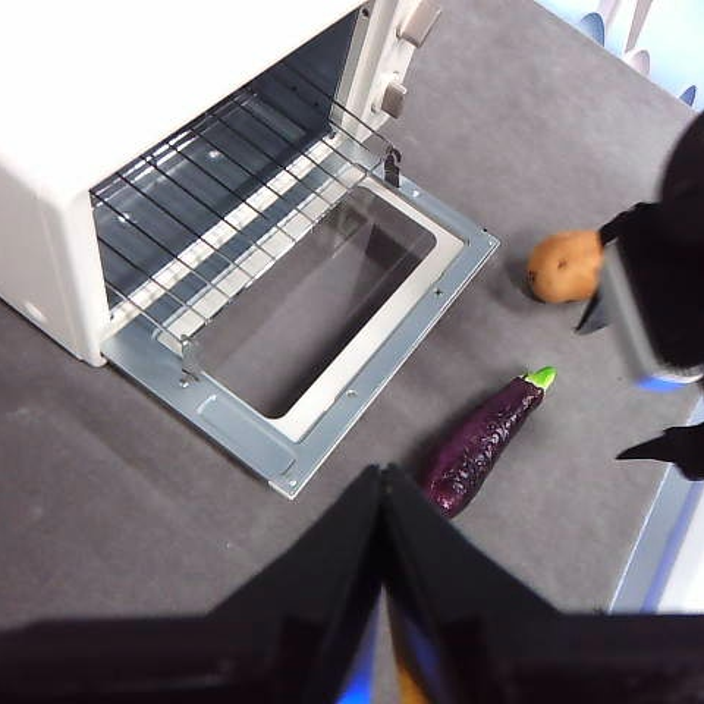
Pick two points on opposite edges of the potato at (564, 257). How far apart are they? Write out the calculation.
True span ≈ 6.2 cm
Edges: (563, 232), (567, 302)
Span in pixels = √((567 - 563)² + (302 - 232)²) = 70 px
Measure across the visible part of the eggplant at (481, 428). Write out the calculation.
True span ≈ 3.6 cm
Edges: (466, 418), (505, 446)
Span in pixels = √((505 - 466)² + (446 - 418)²) = 48 px
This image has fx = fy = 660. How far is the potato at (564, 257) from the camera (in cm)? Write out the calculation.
Depth = focal length · true span / span in pixels = 660 · 6.2 / 70 = 58.5 cm
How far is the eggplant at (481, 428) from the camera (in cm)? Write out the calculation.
Depth = focal length · true span / span in pixels = 660 · 3.6 / 48 = 49.5 cm
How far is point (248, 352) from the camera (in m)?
0.513
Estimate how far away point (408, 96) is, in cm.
69.6
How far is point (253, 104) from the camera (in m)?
0.605
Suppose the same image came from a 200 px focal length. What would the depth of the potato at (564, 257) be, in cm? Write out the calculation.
Depth = focal length · true span / span in pixels = 200 · 6.2 / 70 = 17.7 cm
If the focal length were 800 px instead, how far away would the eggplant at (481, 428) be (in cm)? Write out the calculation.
Depth = focal length · true span / span in pixels = 800 · 3.6 / 48 = 60.0 cm
